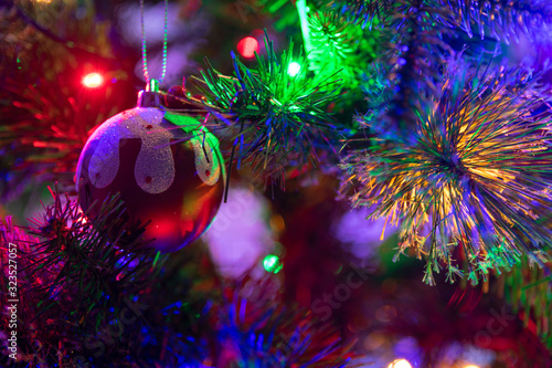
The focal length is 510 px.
The christmas bauble at x=155, y=174: how wide?
a: 6 cm
b: 28 cm
c: 10 cm
d: 17 cm
a: 6 cm
